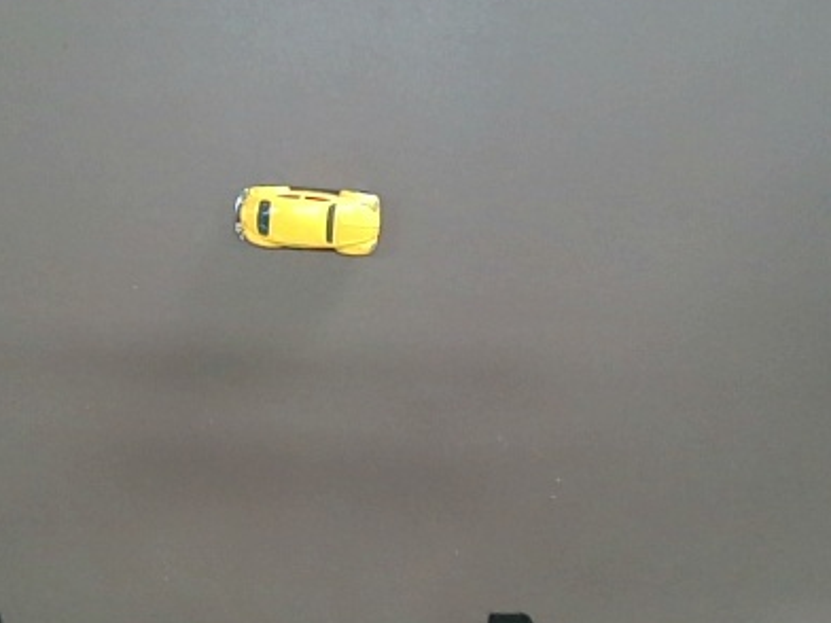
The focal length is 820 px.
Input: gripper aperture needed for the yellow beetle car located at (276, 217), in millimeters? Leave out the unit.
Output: 44
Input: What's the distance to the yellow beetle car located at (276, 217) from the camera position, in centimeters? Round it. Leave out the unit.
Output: 61
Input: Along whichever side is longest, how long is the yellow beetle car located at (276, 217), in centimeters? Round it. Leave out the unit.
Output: 11
